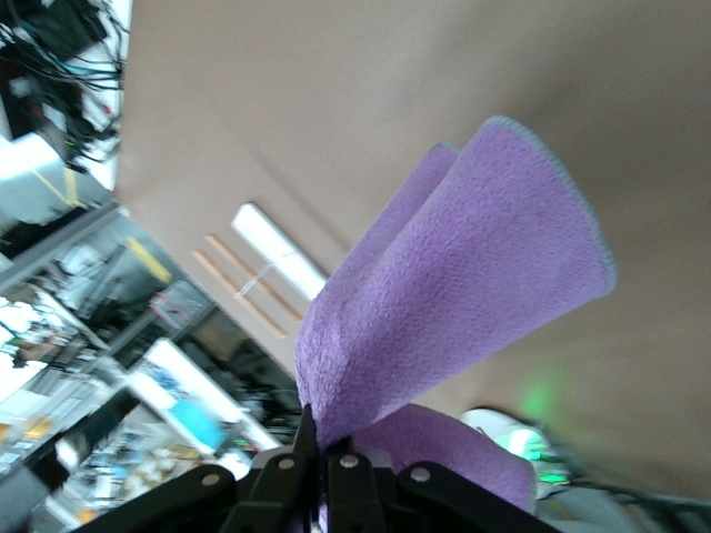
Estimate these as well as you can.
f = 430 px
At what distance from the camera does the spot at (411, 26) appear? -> It's 43.8 cm away.
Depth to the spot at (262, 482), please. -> The camera is 10.8 cm from the spot at (262, 482).
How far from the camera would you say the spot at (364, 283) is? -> Depth: 17.9 cm.
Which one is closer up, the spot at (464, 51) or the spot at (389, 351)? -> The spot at (389, 351) is nearer the lens.
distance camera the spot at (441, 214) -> About 17.9 cm from the camera.
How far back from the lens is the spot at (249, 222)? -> About 82.4 cm.
